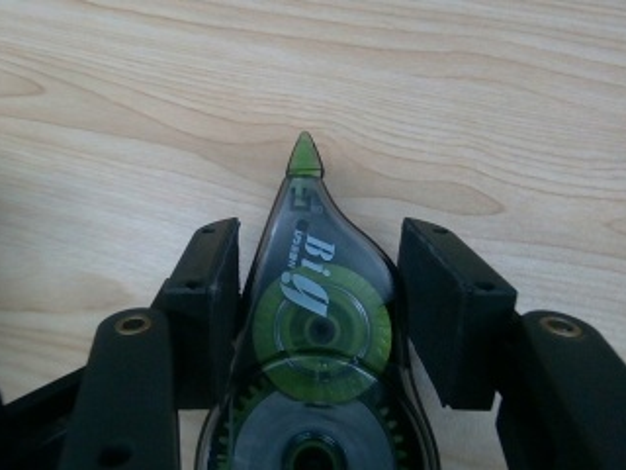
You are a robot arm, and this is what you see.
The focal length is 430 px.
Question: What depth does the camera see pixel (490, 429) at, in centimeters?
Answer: ~10.4 cm

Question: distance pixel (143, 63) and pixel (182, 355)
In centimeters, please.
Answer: ~12.8 cm

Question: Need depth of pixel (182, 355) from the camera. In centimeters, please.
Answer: ~7.0 cm

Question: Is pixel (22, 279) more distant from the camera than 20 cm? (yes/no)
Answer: no

